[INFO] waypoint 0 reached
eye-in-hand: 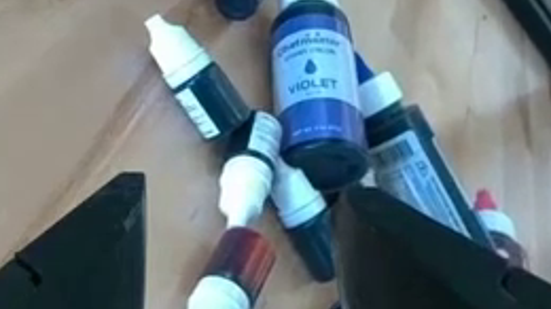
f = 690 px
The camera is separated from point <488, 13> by 24.4 in.
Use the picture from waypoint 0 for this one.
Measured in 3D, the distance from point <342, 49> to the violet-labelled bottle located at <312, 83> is 1.0 in.
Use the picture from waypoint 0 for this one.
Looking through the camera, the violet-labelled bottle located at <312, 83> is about 10.4 in away.
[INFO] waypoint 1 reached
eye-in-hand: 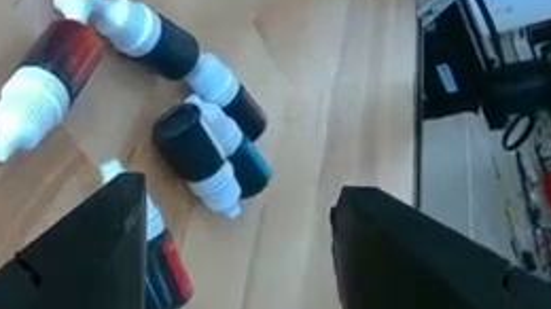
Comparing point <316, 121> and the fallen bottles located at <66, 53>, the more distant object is point <316, 121>.
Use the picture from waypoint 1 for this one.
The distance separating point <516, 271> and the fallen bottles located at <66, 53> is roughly 5.3 in.
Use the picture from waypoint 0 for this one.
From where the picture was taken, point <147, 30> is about 9.3 in away.
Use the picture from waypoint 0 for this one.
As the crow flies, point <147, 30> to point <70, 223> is 6.4 in.
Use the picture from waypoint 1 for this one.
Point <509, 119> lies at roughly 34.3 in from the camera.
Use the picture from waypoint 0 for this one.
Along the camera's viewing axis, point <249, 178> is 9.2 in out.
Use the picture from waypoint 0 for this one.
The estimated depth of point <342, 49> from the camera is 11.1 in.
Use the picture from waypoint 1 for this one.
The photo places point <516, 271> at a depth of 3.2 in.
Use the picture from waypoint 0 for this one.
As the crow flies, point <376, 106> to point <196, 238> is 4.4 in.
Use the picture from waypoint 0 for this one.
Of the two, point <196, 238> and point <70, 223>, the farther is point <196, 238>.
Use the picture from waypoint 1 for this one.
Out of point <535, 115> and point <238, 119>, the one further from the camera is point <535, 115>.
